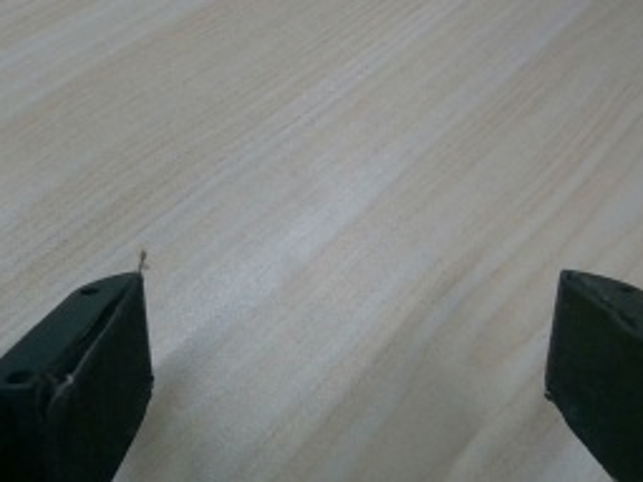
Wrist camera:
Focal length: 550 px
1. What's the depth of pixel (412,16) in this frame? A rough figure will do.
about 17 centimetres
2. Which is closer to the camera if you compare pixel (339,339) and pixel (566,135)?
pixel (339,339)
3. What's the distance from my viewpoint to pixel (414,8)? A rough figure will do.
about 17 centimetres
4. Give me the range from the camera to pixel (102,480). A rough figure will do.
about 7 centimetres
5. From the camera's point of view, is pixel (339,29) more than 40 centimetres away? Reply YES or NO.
NO
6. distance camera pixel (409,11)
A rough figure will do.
about 17 centimetres
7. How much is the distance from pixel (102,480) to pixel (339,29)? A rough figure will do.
about 14 centimetres
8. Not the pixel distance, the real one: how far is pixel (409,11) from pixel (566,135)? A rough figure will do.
about 6 centimetres
